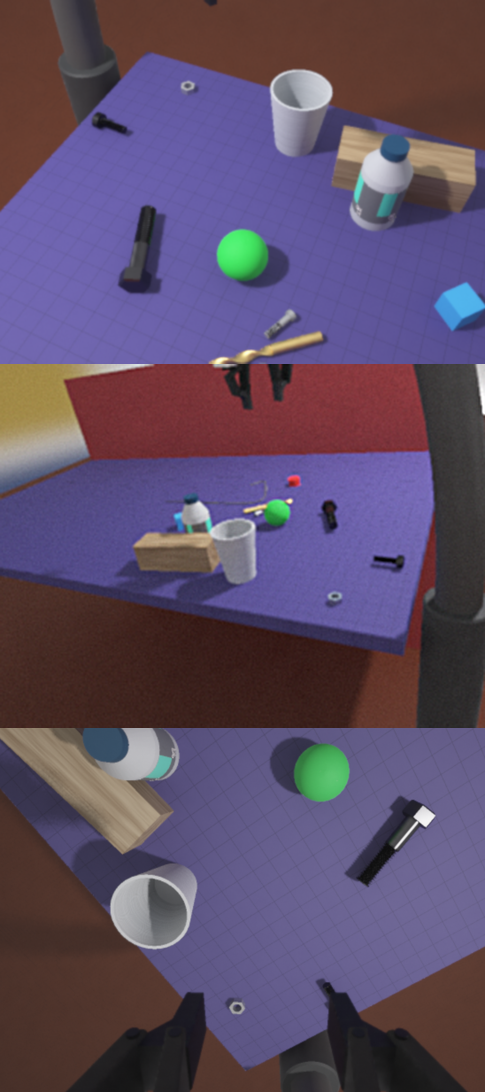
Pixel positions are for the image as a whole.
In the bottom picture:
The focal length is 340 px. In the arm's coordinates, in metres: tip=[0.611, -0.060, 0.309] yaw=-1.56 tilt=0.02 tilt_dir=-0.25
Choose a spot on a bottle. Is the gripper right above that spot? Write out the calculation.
Bottle: pixel (131, 746)
Going straight down, the gripper lands at: (265, 864)
Error right in the image: about -0.109 m
Error up in the image: about 0.122 m
Image right, in the arm's axes = (cos(yaw), sin(yaw)) = (cos(-1.56), sin(-1.56)) = (0.011, -1.000)
Image up, in the arm's axes = (-sin(yaw), cos(yaw)) = (1.000, 0.011)
Move = error right * image right + error up * image up = -0.109 * (0.011, -1.000) + 0.122 * (1.000, 0.011) = (0.121, 0.110) m
Target = tip + move = (0.611, -0.060) + (0.121, 0.110) = (0.732, 0.050) m
Distance to move = sqrt(0.121^2 + 0.110^2) = 0.164 m
Lined up (within 0.02 m)? 0.164 >= 0.02, so no
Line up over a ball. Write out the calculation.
Ball: pixel (321, 772)
Going straight down, the gripper lands at: (265, 864)
Error right in the image: about 0.054 m
Error up in the image: about 0.103 m
Image right, in the arm's axes = (cos(yaw), sin(yaw)) = (cos(-1.56), sin(-1.56)) = (0.011, -1.000)
Image up, in the arm's axes = (-sin(yaw), cos(yaw)) = (1.000, 0.011)
Move = error right * image right + error up * image up = 0.054 * (0.011, -1.000) + 0.103 * (1.000, 0.011) = (0.104, -0.053) m
Target = tip + move = (0.611, -0.060) + (0.104, -0.053) = (0.715, -0.113) m
Distance to move = sqrt(0.104^2 + (-0.053)^2) = 0.117 m
Lined up before moving (within 0.02 m)? 0.117 >= 0.02, so no
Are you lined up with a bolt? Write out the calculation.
Bolt: pixel (398, 838)
Going straight down, the gripper lands at: (265, 864)
Error right in the image: about 0.150 m
Error up in the image: about 0.035 m
Image right, in the arm's axes = (cos(yaw), sin(yaw)) = (cos(-1.56), sin(-1.56)) = (0.011, -1.000)
Image up, in the arm's axes = (-sin(yaw), cos(yaw)) = (1.000, 0.011)
Move = error right * image right + error up * image up = 0.150 * (0.011, -1.000) + 0.035 * (1.000, 0.011) = (0.037, -0.150) m
Target = tip + move = (0.611, -0.060) + (0.037, -0.150) = (0.648, -0.210) m
Distance to move = sqrt(0.037^2 + (-0.150)^2) = 0.154 m
Lined up (within 0.02 m)? 0.154 >= 0.02, so no
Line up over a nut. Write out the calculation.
Nut: pixel (237, 1009)
Going straight down, the gripper lands at: (265, 864)
Error right in the image: about -0.039 m
Error up in the image: about -0.210 m
Image right, in the arm's axes = (cos(yaw), sin(yaw)) = (cos(-1.56), sin(-1.56)) = (0.011, -1.000)
Image up, in the arm's axes = (-sin(yaw), cos(yaw)) = (1.000, 0.011)
Move = error right * image right + error up * image up = -0.039 * (0.011, -1.000) + (-0.210) * (1.000, 0.011) = (-0.210, 0.037) m
Target = tip + move = (0.611, -0.060) + (-0.210, 0.037) = (0.401, -0.023) m
Distance to move = sqrt((-0.210)^2 + 0.037^2) = 0.213 m
Lined up before moving (within 0.02 m)? 0.213 >= 0.02, so no
